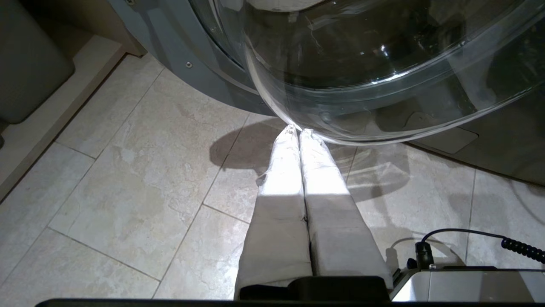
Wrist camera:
Prompt: Find the real distance, not the image one, between pixel 186,169 and pixel 8,68. Measure in inches. A rough figure will do. Leave out the unit.
Response: 21

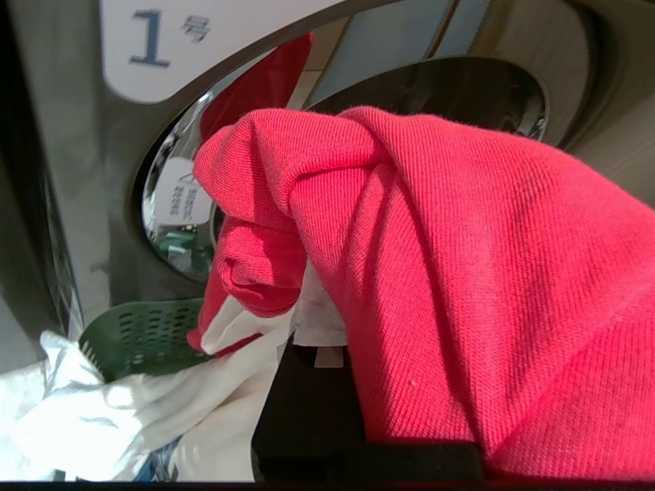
Prompt: Find the real distance, not the image one, between pixel 233,81 and pixel 190,204. Measure in inches. A rough figure will do. Leave out the unit.
Response: 5

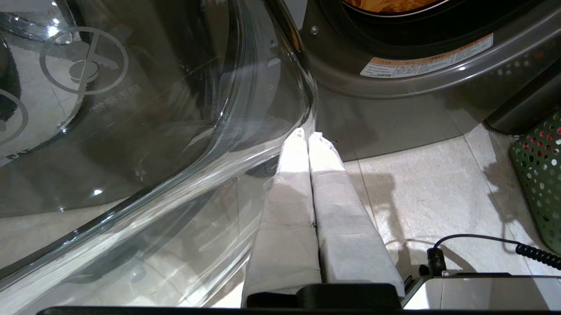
Prompt: Find the real distance, not the image one, between pixel 400,261 and pixel 481,243. Measure in inches. A rough figure will do. Leave out the unit.
Response: 9

